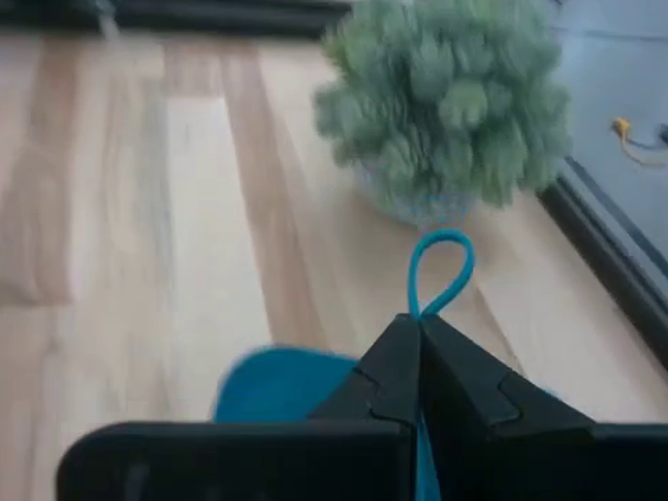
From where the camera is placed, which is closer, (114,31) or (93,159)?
(93,159)

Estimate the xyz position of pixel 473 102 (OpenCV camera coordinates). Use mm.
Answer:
(62, -65, 194)

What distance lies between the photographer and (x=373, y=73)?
20.9 centimetres

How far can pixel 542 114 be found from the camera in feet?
0.715

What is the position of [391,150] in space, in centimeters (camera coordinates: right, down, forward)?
(2.7, -4.7, 21.2)

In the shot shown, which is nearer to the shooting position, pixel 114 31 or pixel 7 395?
pixel 7 395

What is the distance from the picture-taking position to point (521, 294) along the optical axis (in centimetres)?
28.1

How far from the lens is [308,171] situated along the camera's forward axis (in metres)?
0.327

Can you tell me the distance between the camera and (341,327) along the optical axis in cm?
24.6

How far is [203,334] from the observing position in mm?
231

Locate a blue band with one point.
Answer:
(436,279)

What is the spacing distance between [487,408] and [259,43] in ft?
1.474

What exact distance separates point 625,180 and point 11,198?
2.437m

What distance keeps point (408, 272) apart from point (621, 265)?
15.2 cm

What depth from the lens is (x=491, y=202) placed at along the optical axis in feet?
0.802

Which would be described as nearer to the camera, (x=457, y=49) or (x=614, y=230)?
(x=457, y=49)

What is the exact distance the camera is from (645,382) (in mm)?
251

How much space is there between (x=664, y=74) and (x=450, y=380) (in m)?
3.849
